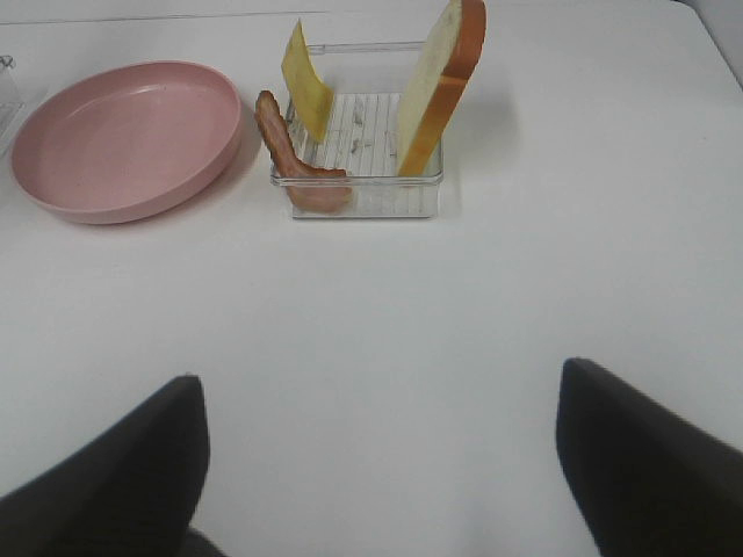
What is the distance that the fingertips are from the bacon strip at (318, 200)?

35.1 centimeters

